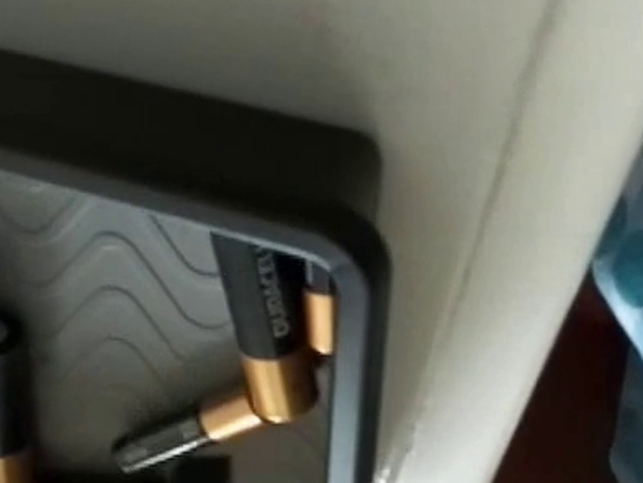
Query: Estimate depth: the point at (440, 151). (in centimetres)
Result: 22 centimetres.
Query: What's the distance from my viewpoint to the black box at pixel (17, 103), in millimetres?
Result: 209 millimetres.
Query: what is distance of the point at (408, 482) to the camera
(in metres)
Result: 0.28 metres.
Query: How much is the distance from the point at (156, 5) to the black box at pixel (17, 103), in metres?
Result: 0.03 metres.
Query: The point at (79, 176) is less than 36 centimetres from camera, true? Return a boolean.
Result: True
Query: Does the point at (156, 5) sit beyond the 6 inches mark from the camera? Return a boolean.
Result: True
